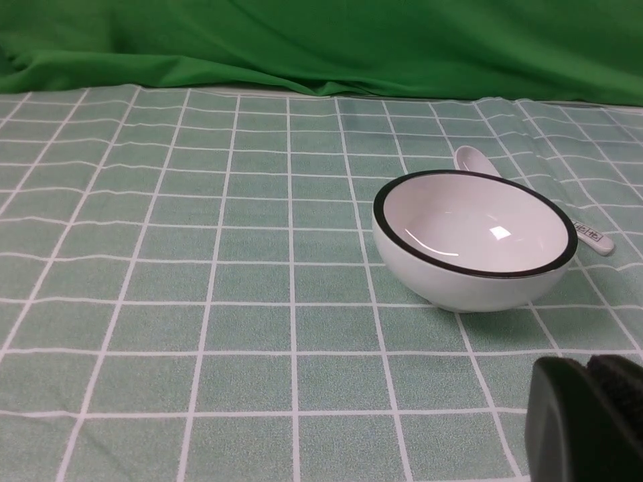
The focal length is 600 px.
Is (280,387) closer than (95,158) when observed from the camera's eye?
Yes

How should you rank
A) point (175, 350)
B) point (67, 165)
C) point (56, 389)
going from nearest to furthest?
1. point (56, 389)
2. point (175, 350)
3. point (67, 165)

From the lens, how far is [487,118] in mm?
598

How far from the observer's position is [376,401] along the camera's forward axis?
297 mm

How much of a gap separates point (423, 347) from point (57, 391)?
0.606 ft

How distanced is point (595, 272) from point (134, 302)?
0.293 meters

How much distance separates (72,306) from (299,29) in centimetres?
38.1

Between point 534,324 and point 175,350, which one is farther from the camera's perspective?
point 534,324

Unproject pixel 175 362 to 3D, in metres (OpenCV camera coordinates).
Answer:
(-0.074, 0.062, 0.310)

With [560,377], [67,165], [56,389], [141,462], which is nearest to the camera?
[560,377]

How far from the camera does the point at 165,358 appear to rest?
312 millimetres

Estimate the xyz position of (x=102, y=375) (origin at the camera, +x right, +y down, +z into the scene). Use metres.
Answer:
(-0.107, 0.066, 0.300)

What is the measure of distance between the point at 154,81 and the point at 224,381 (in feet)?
1.305

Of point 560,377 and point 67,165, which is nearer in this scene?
point 560,377

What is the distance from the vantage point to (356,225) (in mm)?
427

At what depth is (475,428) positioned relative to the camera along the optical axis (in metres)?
0.286

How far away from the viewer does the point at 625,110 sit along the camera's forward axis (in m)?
0.649

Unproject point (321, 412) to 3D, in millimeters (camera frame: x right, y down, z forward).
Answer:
(0, 82, 289)

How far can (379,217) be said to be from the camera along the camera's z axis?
337 mm

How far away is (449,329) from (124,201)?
0.243m

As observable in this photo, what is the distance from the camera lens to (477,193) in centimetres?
38.4

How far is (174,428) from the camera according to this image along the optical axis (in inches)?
10.92

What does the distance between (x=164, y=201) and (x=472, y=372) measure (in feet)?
0.807
